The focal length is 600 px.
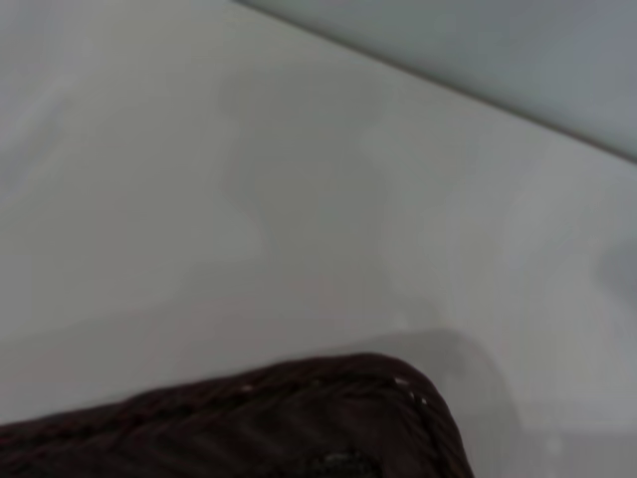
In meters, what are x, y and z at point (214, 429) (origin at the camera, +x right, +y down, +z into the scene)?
(-0.059, 0.101, 0.322)

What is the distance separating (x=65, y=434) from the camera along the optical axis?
12.51 inches

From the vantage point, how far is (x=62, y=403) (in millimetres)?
328

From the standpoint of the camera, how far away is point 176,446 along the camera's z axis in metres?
0.319

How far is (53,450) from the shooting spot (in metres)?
0.311

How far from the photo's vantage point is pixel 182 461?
31.7cm

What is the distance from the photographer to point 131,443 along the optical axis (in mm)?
318

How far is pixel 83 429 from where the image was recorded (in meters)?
0.318

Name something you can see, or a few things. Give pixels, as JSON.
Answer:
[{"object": "blue-grey wedge", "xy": [518, 51]}]

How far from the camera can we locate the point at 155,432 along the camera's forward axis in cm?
31.9
